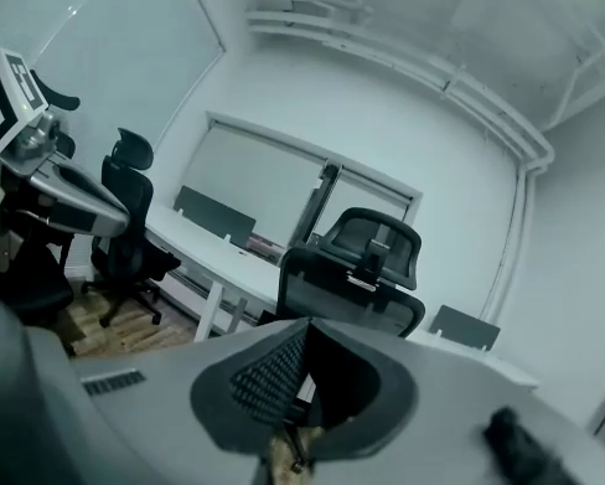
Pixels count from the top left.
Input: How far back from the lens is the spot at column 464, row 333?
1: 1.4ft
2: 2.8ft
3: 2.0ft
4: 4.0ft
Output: 4
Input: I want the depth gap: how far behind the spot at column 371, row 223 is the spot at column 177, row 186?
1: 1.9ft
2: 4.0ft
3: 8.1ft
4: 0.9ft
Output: 2
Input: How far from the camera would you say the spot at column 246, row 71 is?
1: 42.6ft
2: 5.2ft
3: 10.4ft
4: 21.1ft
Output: 2
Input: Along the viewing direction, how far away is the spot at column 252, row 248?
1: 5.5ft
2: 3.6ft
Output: 1
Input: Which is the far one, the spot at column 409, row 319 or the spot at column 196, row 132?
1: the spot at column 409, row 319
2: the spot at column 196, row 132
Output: 2
